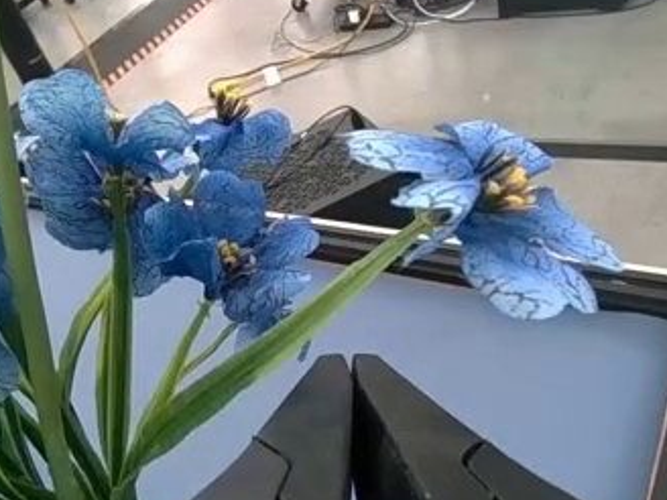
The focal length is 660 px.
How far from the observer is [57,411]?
11.1 cm

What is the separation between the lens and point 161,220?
0.116m

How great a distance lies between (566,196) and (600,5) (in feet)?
3.583

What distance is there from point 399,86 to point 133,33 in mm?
1872

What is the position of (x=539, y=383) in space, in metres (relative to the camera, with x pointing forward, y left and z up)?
(0.360, -0.111, -0.072)

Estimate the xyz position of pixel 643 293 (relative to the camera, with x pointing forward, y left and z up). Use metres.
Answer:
(0.377, -0.173, -0.025)

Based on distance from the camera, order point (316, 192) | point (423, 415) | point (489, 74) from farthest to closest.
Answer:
point (489, 74) > point (316, 192) > point (423, 415)

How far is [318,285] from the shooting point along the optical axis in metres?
0.464

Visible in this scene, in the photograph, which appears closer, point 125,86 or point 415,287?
point 415,287

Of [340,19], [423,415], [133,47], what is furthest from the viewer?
[133,47]

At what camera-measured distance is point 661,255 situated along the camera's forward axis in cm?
150.5

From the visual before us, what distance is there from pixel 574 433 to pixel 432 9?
276.5cm

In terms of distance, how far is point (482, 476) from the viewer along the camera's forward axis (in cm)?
6.6

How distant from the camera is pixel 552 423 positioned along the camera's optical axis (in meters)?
0.339

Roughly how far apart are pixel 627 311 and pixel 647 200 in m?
1.412

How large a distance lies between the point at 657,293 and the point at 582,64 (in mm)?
2034

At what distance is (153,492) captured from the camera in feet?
1.197

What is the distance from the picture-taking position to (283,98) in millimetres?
2611

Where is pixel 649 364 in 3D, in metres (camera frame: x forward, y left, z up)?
(0.352, -0.165, -0.061)

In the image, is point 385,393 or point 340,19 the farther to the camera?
point 340,19

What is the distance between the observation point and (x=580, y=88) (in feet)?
6.906

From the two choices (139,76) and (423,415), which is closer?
(423,415)

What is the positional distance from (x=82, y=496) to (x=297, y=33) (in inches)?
122.86
